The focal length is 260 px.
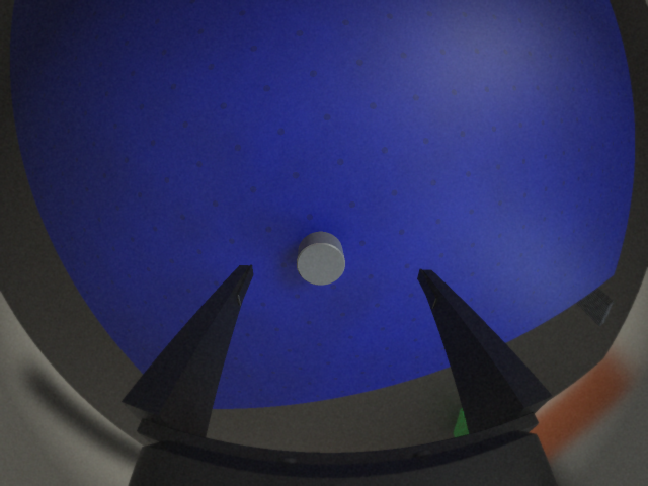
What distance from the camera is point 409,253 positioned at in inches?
7.54

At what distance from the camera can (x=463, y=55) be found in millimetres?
127

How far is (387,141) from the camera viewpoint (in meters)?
0.156

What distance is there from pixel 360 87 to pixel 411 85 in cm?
3.5

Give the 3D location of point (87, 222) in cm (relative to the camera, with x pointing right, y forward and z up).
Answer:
(-22.4, 16.8, 2.0)

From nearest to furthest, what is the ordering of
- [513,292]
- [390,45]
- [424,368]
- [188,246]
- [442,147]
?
[390,45] → [442,147] → [188,246] → [513,292] → [424,368]

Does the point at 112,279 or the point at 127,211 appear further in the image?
the point at 112,279

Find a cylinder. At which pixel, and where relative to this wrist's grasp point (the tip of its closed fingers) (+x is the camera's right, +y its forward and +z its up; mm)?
[320, 258], offset (-11, 8, 8)

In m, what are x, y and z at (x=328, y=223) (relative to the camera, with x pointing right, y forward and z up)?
(0.003, 0.179, 0.014)

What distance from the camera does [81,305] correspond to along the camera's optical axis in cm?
134.9

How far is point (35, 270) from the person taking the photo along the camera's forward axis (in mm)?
1210

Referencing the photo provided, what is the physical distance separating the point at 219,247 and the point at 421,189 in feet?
0.511

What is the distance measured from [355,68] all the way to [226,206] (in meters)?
0.128

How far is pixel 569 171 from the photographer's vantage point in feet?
0.529

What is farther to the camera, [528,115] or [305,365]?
[305,365]

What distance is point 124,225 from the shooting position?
0.172 metres

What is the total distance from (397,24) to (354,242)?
16.0 cm

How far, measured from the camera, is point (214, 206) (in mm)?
170
